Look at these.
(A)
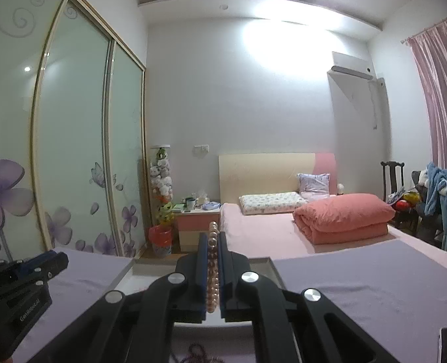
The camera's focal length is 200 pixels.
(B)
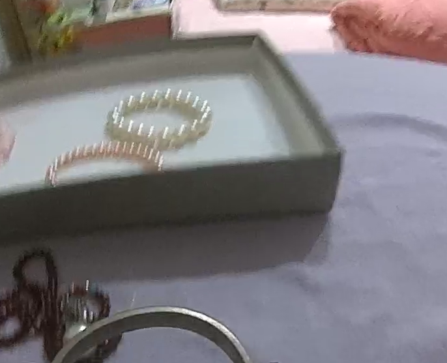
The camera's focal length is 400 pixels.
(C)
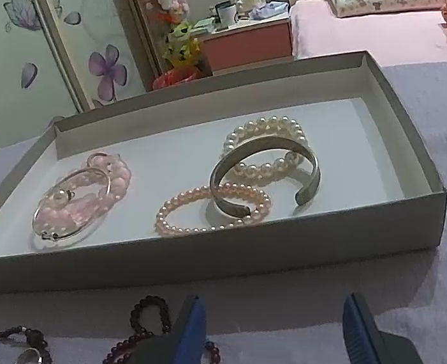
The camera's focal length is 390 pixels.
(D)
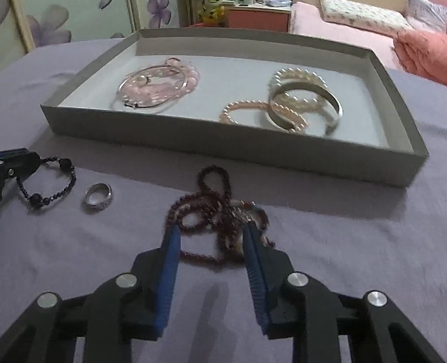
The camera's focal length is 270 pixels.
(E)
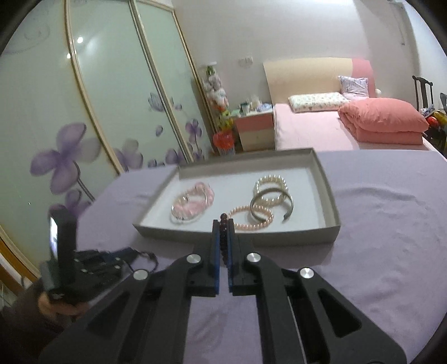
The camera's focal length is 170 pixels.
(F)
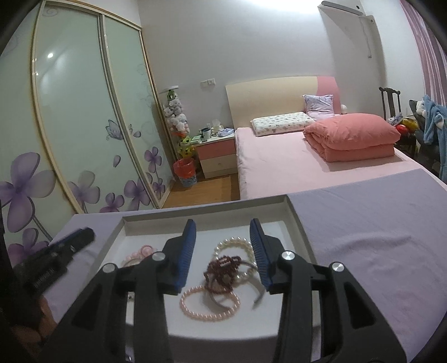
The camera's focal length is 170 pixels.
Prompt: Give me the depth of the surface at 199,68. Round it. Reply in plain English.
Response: The depth is 1.7 meters.

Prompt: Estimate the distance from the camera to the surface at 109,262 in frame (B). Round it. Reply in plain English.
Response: Roughly 0.2 meters from the viewpoint.

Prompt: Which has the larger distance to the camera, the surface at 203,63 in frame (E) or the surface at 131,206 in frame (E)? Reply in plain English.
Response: The surface at 203,63 in frame (E) is the farther one.

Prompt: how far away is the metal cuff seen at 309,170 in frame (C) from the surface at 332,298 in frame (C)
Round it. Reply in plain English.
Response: Somewhere around 0.1 meters.

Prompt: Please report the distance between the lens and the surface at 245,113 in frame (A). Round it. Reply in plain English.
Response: Roughly 2.3 meters.

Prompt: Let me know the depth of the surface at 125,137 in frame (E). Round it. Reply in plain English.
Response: That's 1.0 meters.

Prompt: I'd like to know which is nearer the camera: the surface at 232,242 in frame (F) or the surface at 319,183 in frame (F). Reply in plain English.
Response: Should be the surface at 232,242 in frame (F).

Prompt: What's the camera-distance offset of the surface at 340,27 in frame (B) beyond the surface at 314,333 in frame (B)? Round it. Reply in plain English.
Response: Close to 1.2 meters.

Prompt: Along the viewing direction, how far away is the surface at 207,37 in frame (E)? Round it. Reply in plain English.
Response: That's 1.6 meters.

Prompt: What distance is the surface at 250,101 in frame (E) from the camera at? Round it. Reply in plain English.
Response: Depth: 2.0 meters.

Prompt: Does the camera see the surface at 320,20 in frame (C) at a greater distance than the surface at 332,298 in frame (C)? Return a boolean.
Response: true

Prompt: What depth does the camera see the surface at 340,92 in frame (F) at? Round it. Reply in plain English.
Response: About 1.7 meters from the camera.

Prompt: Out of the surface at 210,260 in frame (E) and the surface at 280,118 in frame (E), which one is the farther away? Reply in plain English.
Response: Probably the surface at 280,118 in frame (E).

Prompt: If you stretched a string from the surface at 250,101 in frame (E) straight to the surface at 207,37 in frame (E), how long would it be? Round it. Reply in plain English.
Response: About 1.1 meters.

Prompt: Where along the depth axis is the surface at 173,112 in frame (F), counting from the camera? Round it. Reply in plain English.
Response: I'd say 1.8 meters.

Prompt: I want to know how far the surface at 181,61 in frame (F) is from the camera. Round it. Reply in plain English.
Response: About 1.7 meters.

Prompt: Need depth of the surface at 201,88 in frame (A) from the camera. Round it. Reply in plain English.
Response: 2.3 meters.

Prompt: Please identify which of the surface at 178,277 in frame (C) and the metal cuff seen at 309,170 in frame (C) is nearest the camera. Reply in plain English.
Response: Going with the surface at 178,277 in frame (C).

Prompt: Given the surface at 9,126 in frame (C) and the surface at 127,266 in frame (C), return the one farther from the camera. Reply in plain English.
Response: The surface at 9,126 in frame (C), by depth.

